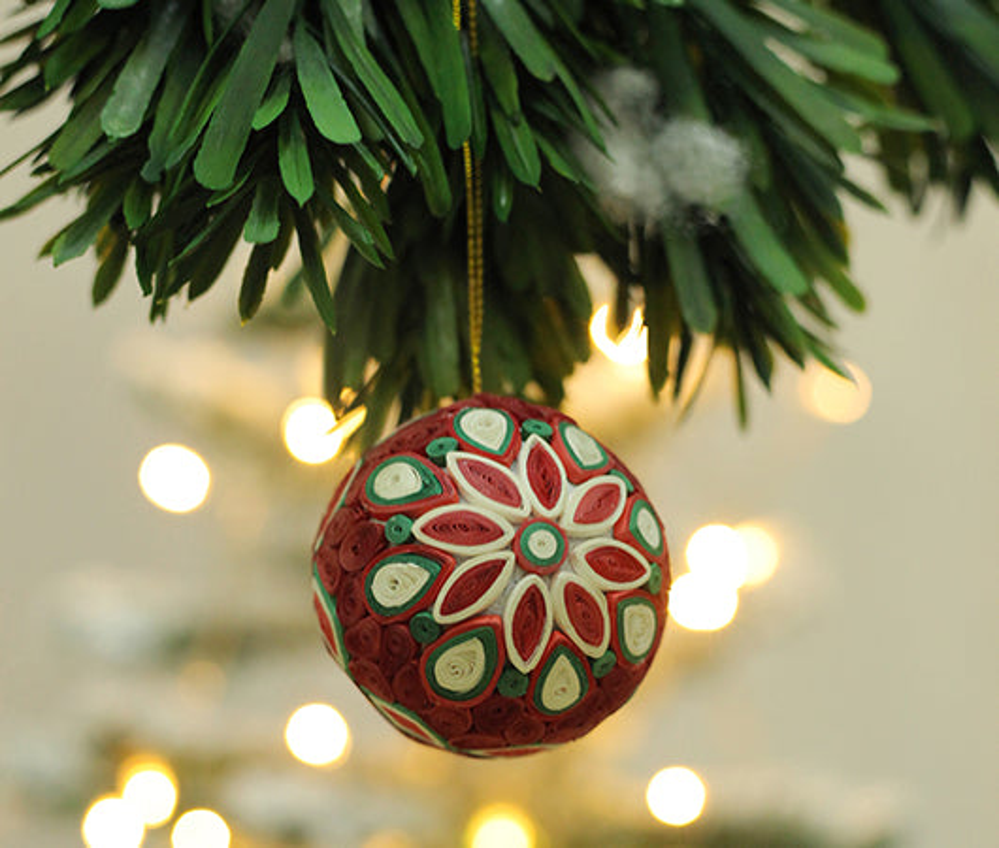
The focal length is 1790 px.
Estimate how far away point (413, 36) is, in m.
0.303
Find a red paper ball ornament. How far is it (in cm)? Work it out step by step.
Location: (491, 579)
Edge pixels: (385, 440), (600, 718)
Size in the image = √((600 − 385)² + (718 − 440)²) = 351 px
True size ≈ 6.0 cm
Depth = focal length × true size / size in the image = 1790 × 6.0 / 351 = 30.6 cm
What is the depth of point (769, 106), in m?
0.321
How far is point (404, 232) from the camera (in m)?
0.335
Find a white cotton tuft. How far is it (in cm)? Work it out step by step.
Location: (658, 157)
Edge pixels: (594, 87), (728, 204)
Size in the image = √((728 − 594)² + (204 − 87)²) = 178 px
True size ≈ 3.3 cm
Depth = focal length × true size / size in the image = 1790 × 3.3 / 178 = 33.2 cm
